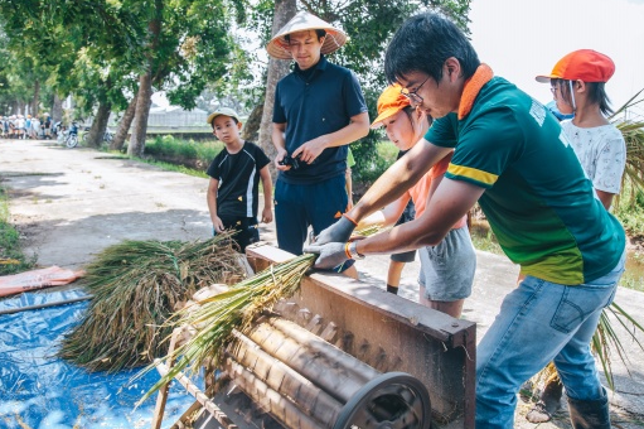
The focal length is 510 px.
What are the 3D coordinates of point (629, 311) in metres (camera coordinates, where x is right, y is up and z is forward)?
(2.57, -0.81, 4.40)

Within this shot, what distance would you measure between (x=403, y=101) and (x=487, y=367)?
1.63m

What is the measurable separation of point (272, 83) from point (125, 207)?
374 cm

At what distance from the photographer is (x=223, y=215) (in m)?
4.37

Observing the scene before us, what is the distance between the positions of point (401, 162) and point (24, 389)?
106 inches

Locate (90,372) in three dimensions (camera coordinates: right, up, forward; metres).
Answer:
(-1.53, -1.05, 3.32)

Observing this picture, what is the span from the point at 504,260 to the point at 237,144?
3.55 meters

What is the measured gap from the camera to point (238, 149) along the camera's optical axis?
171 inches

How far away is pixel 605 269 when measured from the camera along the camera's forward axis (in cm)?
191

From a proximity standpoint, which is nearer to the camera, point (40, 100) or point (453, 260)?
point (453, 260)

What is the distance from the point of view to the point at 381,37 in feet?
38.0

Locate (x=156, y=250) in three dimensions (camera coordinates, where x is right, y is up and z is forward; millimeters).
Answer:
(-1334, -290, 4084)

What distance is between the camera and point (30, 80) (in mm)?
36385

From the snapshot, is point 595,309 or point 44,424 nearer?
point 595,309

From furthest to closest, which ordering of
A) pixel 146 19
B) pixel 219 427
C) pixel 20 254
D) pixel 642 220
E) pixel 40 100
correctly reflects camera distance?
pixel 40 100 > pixel 642 220 > pixel 146 19 > pixel 20 254 > pixel 219 427

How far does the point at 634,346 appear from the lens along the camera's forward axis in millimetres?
3870

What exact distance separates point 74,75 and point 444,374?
921 inches

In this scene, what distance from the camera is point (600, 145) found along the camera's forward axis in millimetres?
2760

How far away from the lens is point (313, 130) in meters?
3.53

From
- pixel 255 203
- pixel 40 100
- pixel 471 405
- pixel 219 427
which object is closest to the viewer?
pixel 471 405

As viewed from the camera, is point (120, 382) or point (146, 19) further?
point (146, 19)

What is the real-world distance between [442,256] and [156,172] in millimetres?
13238

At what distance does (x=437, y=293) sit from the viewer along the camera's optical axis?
2.81 metres
